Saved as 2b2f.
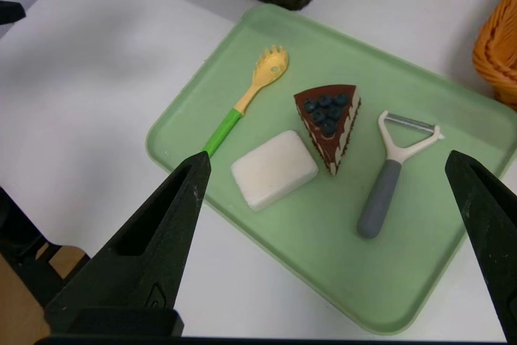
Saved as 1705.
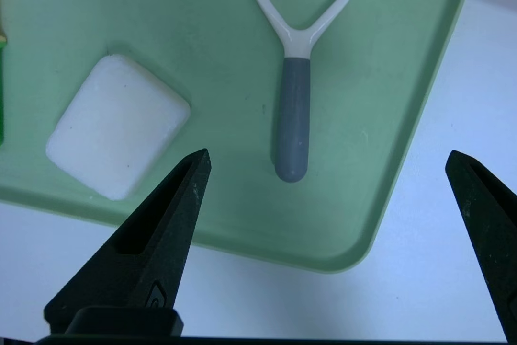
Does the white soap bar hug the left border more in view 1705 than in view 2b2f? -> Yes
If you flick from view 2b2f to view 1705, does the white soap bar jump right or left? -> Left
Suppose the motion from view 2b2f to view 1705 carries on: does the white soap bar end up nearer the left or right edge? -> Left
